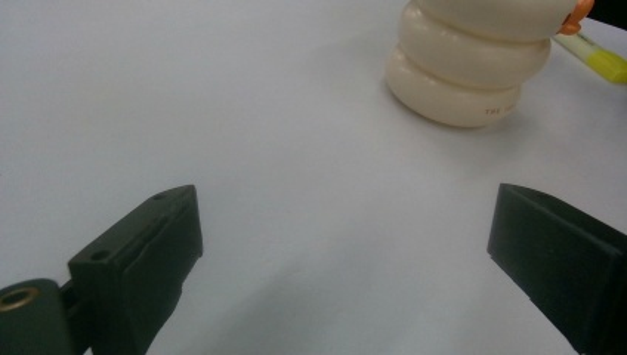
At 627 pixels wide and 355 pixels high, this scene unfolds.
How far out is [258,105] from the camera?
22.4 centimetres

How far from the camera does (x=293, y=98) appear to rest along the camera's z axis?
0.771 feet

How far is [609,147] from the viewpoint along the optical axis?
24.5 centimetres

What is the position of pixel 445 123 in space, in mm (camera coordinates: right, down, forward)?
(94, -39, 227)

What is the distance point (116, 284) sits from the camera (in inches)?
2.26

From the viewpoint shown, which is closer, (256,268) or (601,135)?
(256,268)

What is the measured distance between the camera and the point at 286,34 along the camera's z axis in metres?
0.303

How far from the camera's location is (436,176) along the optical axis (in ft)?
0.652

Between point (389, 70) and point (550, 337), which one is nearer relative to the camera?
point (550, 337)

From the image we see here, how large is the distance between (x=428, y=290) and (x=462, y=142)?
0.121m

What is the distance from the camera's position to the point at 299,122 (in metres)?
0.218

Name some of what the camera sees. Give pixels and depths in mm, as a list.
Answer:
- yellow highlighter (596, 56): 335 mm
- holder (466, 67): 194 mm

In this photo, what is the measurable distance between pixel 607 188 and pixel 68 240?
312 millimetres

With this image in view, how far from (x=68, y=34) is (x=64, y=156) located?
144 mm

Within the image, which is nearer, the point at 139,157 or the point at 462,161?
the point at 139,157

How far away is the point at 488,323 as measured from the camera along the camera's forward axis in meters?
0.140

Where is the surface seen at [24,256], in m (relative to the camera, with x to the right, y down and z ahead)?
(-0.123, 0.033, 0.135)

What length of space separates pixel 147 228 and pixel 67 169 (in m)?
0.138
